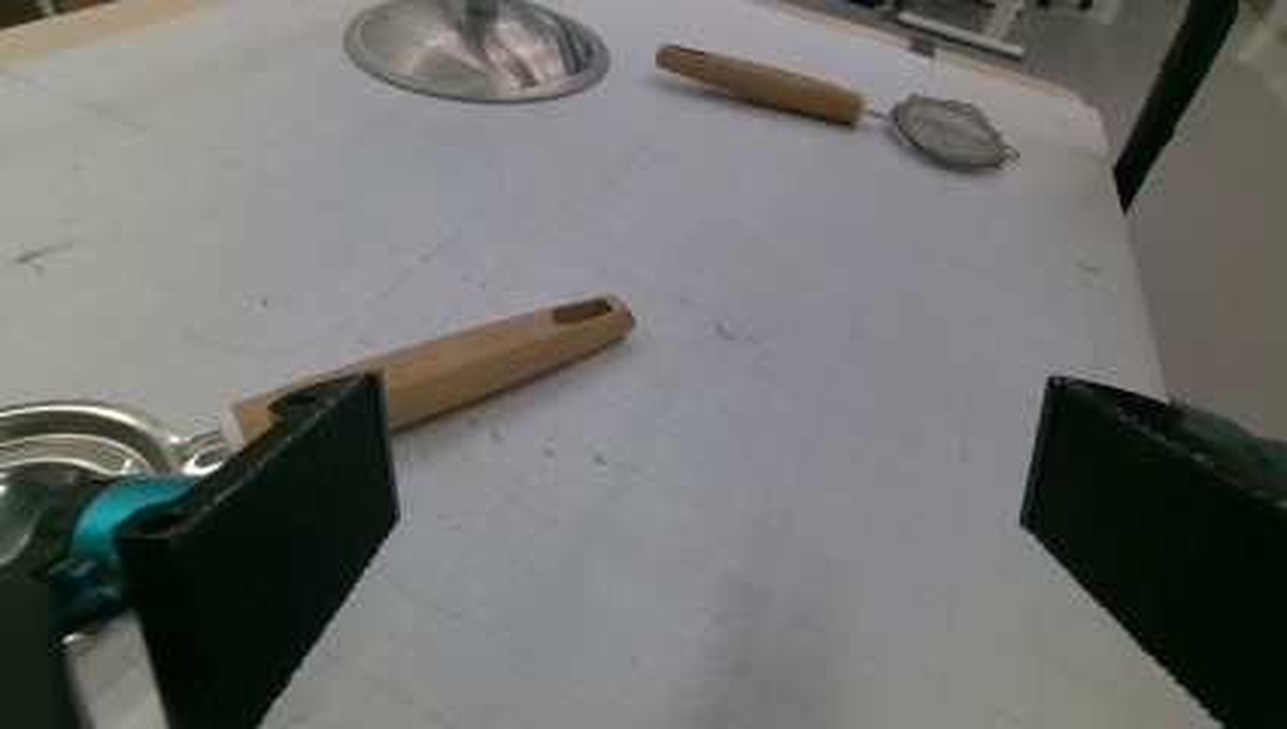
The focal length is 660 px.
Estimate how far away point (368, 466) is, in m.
0.087
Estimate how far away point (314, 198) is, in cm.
26.0
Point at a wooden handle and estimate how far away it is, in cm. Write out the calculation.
Location: (775, 86)
Opposite edges: (657, 55), (859, 110)
Apparent span = √((859 − 657)² + (110 − 55)²) = 209 px
Actual span ≈ 11.9 cm
Depth = focal length × actual span / apparent span = 660 × 11.9 / 209 = 37.6 cm
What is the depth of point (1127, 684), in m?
0.170
